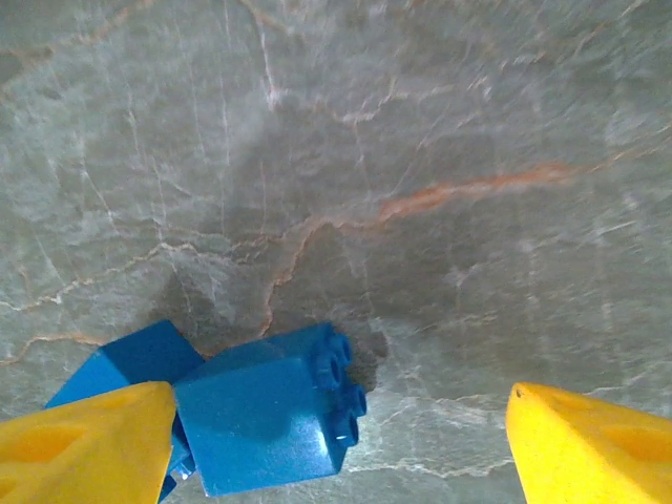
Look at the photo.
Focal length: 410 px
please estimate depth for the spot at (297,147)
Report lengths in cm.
12.7 centimeters
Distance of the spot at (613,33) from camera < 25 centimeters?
Yes
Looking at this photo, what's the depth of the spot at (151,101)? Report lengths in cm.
13.6 centimeters
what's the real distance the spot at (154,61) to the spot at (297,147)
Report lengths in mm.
57 millimeters
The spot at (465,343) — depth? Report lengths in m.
0.122 meters
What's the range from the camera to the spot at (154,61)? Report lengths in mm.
135 millimeters
